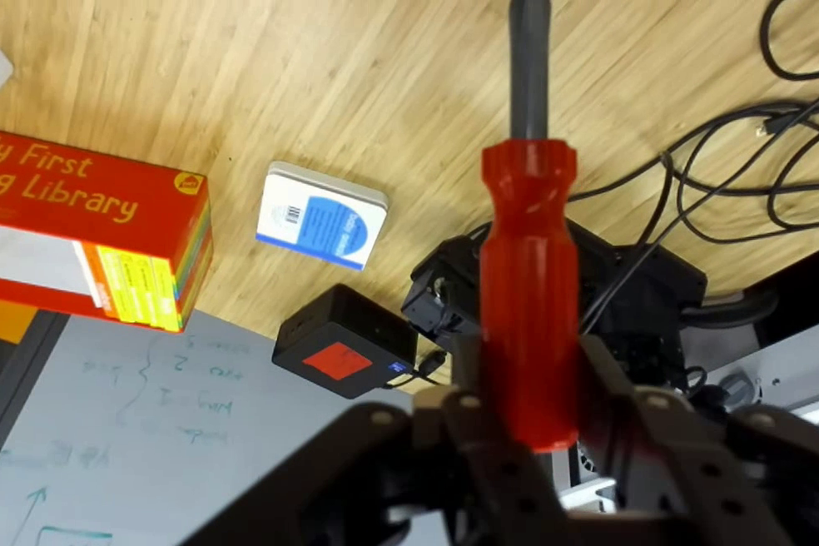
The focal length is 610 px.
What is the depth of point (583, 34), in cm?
39.0
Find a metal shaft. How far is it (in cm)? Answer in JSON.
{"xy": [526, 94], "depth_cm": 15.9}
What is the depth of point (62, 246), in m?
0.55
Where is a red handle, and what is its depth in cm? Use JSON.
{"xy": [530, 315], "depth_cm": 15.0}
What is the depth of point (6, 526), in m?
0.94
